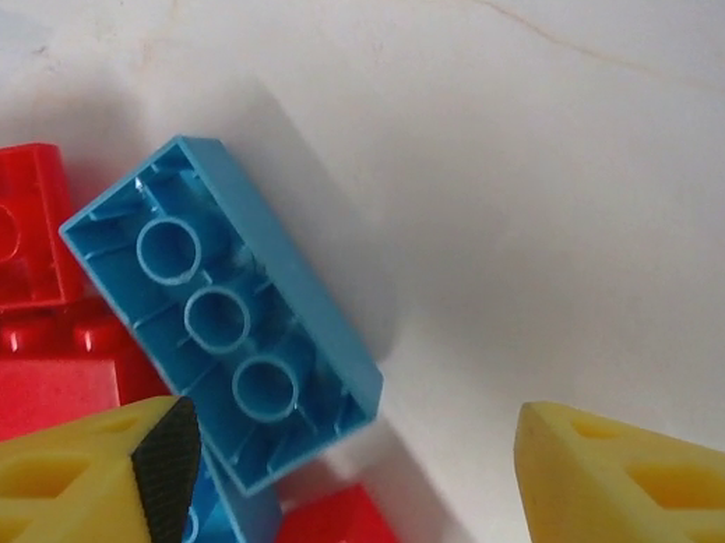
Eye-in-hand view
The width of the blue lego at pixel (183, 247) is 3.5 centimetres.
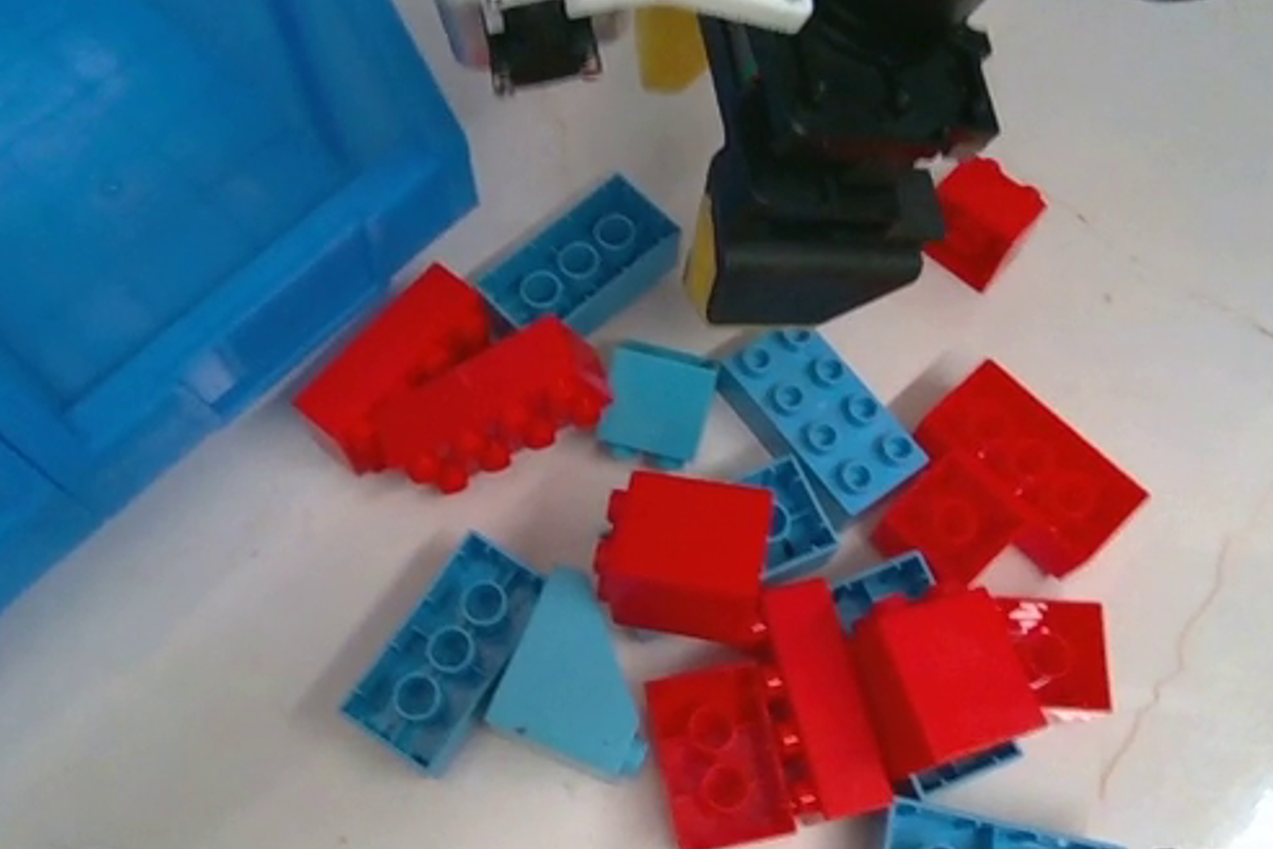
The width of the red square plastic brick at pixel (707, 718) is 3.2 centimetres.
